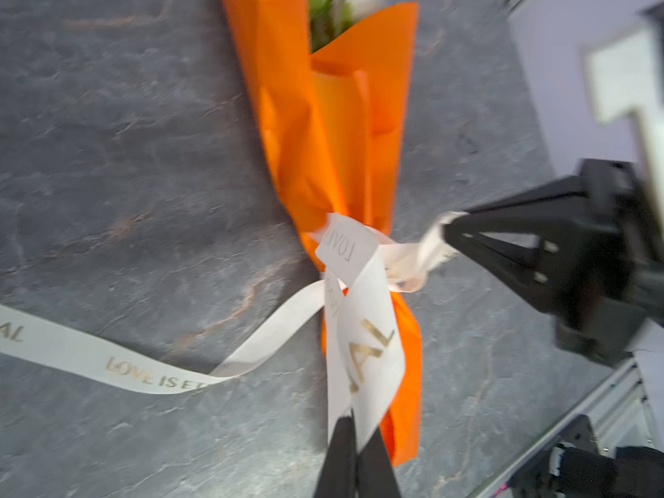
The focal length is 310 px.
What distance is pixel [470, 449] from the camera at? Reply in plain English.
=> The z-distance from the camera to pixel [470, 449] is 366 mm.
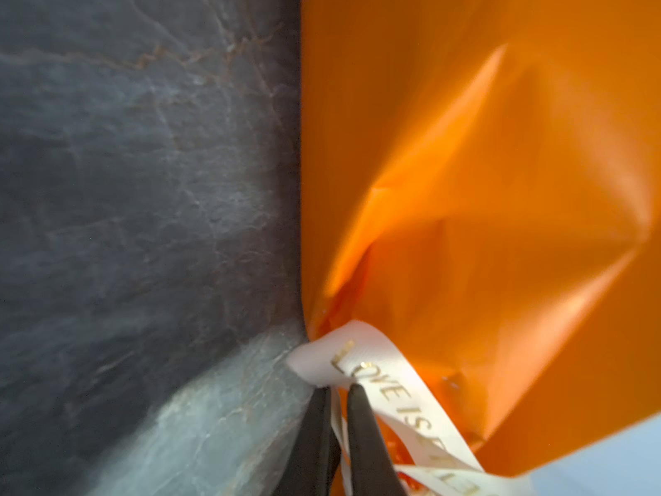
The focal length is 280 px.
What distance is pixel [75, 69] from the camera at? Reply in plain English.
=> The z-distance from the camera to pixel [75, 69] is 61 mm.
